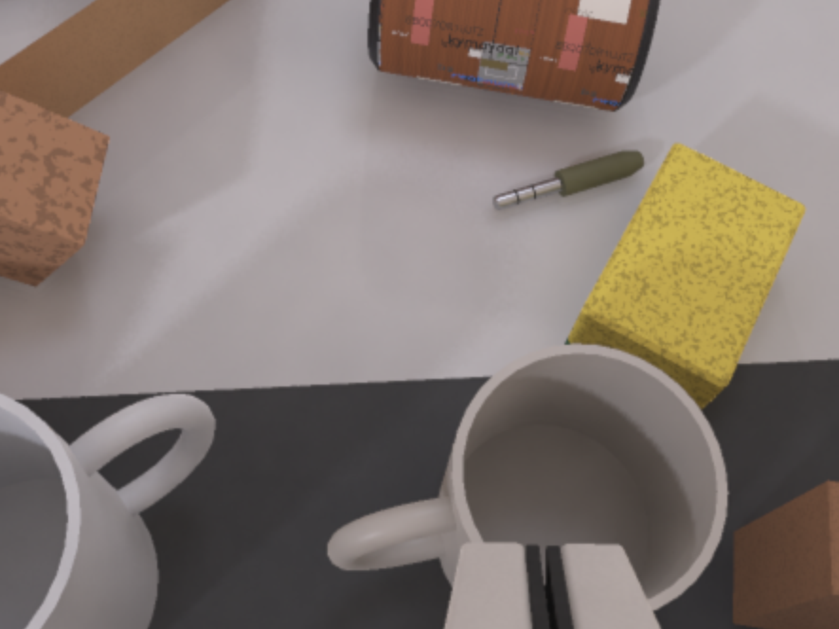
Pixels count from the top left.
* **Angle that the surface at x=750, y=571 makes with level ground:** 90°
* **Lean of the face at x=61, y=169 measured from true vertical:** 53°
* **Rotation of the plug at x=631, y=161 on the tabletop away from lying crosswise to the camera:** 21°
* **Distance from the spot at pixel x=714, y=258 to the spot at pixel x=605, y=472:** 3.5 in
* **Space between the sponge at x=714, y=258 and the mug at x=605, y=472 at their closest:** 1.0 in
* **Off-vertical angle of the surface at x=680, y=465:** 0°
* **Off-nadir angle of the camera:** 24°
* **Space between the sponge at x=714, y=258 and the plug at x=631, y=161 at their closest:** 0.3 in
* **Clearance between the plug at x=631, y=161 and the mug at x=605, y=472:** 3.5 in
